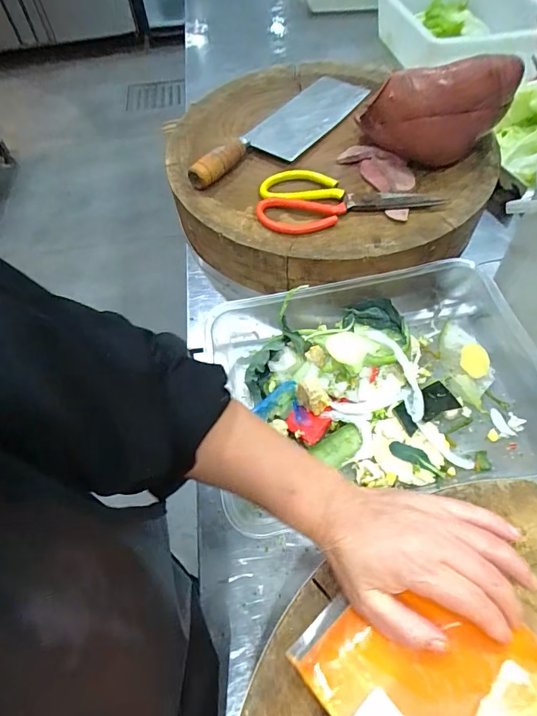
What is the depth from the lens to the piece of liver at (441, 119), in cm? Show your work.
Opposite edges: (358, 119), (518, 87)
Actual size across the line of sight ≈ 20.1 cm
Size in the image = √((518 - 358)² + (119 - 87)²) = 163 px
Focal length ≈ 420 px
Distance = focal length × actual size / size in the image = 420 × 20.1 / 163 = 51.8 cm
